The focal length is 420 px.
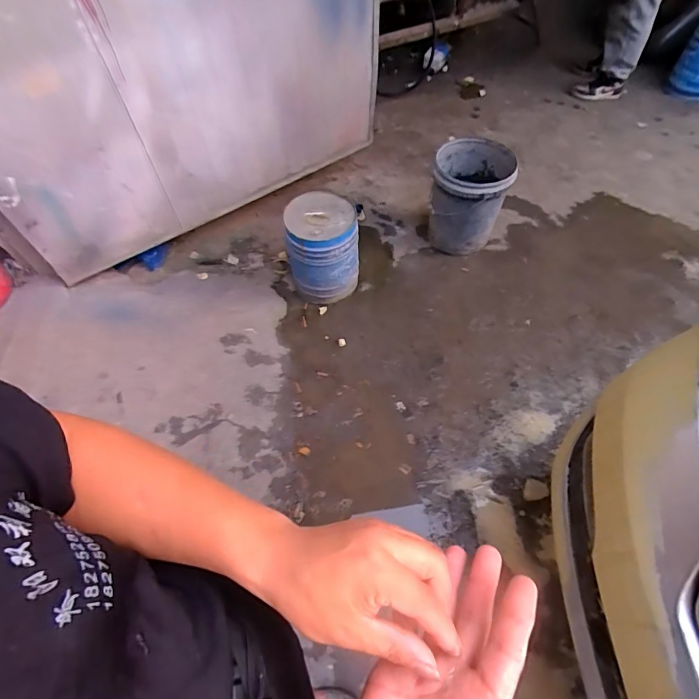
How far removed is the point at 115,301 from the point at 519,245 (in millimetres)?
1739

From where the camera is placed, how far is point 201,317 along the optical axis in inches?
63.91

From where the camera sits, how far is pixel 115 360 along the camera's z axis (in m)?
1.501

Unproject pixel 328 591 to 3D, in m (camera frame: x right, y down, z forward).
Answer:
(-0.012, 0.145, 0.251)

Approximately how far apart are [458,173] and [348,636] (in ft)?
6.411

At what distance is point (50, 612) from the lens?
0.185m

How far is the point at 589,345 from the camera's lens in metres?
1.650

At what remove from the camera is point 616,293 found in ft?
5.817

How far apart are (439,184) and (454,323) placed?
0.573 m

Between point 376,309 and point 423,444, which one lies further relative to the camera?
point 376,309

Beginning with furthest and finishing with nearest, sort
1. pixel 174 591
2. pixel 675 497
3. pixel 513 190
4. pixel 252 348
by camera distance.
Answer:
pixel 513 190 → pixel 252 348 → pixel 675 497 → pixel 174 591

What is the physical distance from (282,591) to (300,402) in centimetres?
127.7

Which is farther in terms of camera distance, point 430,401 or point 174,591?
point 430,401

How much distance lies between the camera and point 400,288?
1859 millimetres

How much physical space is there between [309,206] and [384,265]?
48.5 centimetres

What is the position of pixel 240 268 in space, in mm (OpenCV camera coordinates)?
(-493, -368, 1899)

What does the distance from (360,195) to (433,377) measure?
4.090ft

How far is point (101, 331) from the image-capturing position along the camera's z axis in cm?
153.6

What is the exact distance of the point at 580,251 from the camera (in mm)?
1954

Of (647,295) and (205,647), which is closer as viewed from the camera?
(205,647)

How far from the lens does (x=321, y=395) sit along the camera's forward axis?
1551 millimetres

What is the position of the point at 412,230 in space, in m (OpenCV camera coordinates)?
(0.315, -0.590, 2.073)

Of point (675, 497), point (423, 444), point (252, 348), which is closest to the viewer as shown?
point (675, 497)
